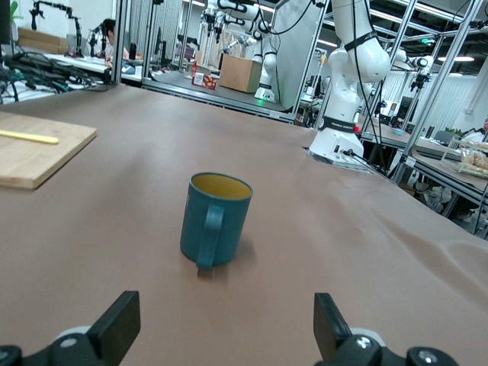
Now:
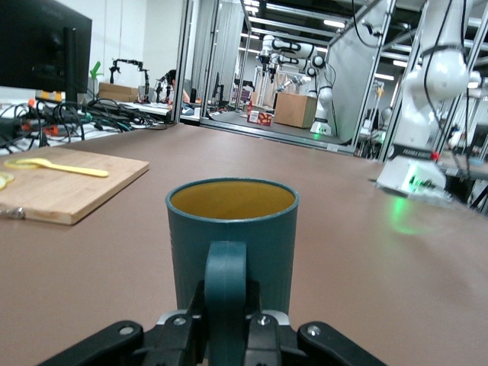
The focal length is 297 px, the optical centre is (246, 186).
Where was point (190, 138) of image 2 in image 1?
[134, 102]
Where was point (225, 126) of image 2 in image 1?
[169, 89]
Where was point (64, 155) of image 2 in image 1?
[4, 120]
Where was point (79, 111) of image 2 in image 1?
[4, 66]
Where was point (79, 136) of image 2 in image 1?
[12, 96]
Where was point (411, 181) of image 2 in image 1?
[336, 149]
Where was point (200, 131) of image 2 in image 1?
[143, 94]
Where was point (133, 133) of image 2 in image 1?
[72, 95]
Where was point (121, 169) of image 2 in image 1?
[70, 136]
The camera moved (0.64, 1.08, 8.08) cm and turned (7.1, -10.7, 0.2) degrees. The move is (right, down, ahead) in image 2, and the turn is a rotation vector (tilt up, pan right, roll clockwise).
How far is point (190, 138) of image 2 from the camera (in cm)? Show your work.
Match in image 1: (134, 102)
Lens distortion: small
Without the rotation = (134, 102) rotated by (-7.1, 10.7, -0.2) degrees = (196, 144)
Disparity in x = 196 − 190 = 6 px, too small to triangulate
Depth by eye ≈ 127.7 cm
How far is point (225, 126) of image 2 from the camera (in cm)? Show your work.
Match in image 1: (169, 89)
Lens distortion: small
Without the rotation = (169, 89) rotated by (-7.1, 10.7, -0.2) degrees = (227, 131)
Disparity in y = 131 − 126 = 5 px, too small to triangulate
Depth by eye ≈ 215.9 cm
